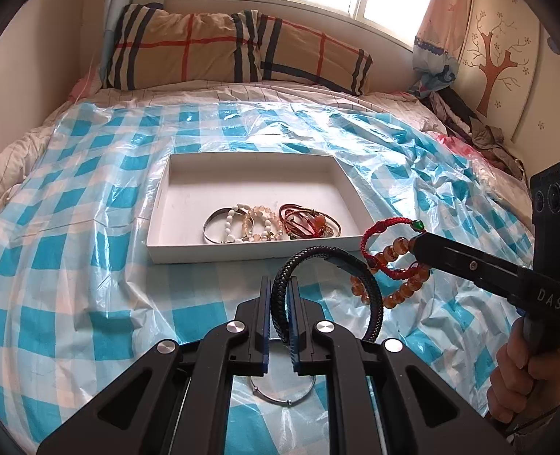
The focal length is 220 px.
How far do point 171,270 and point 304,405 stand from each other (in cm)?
20.0

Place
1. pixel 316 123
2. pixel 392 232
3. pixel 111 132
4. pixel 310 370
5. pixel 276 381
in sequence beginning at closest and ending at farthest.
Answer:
pixel 310 370 < pixel 276 381 < pixel 392 232 < pixel 111 132 < pixel 316 123

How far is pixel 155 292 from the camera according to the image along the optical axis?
8.24 inches

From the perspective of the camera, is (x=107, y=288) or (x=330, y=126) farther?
(x=330, y=126)

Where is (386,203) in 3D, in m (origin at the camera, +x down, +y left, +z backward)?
(-0.038, -0.170, -0.331)

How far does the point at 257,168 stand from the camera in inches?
14.63

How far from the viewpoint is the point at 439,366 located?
18.1cm

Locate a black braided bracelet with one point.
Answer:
(328, 277)

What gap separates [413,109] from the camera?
2.923ft

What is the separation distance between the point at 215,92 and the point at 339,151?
19.02 inches

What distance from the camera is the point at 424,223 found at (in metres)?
0.33

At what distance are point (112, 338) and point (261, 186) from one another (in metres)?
0.30

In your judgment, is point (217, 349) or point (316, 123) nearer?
point (217, 349)

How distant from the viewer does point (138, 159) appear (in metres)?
0.36

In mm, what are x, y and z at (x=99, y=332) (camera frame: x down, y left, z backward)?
(109, 186, -156)

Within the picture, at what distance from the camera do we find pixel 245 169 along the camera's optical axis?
0.37 m

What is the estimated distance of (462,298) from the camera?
0.828 feet

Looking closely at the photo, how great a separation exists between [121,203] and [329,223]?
1.033ft
